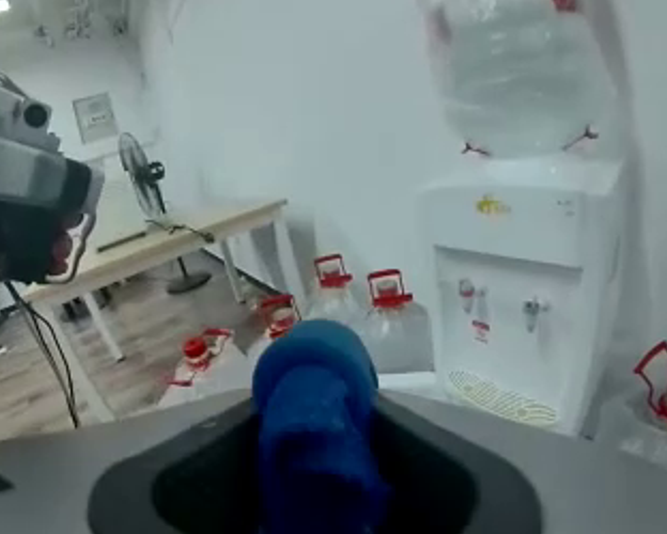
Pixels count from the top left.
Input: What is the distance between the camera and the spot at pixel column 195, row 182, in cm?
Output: Looks like 257.1 centimeters.
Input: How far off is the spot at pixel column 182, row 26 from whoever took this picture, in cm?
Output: That's 177.3 centimeters.
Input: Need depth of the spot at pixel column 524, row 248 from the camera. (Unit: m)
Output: I'd estimate 0.420 meters.
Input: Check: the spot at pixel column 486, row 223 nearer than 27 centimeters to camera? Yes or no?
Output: No
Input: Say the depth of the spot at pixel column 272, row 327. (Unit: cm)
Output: The camera is 87.2 centimeters from the spot at pixel column 272, row 327.
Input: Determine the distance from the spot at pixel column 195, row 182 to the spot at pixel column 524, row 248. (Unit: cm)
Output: Straight line: 268.4 centimeters.
